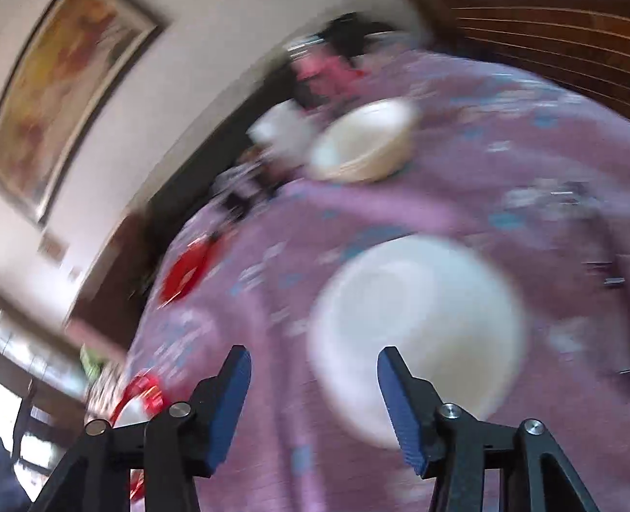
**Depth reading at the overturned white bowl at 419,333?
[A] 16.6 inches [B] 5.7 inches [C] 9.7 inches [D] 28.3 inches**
[B] 5.7 inches

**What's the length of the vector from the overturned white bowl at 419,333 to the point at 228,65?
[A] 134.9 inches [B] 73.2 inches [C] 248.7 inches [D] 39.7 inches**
[B] 73.2 inches

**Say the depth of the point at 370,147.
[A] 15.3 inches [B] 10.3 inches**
[A] 15.3 inches

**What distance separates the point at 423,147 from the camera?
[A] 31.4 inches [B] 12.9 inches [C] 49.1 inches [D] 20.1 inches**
[B] 12.9 inches

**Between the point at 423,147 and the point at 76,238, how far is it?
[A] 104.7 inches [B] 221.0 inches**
[A] 104.7 inches

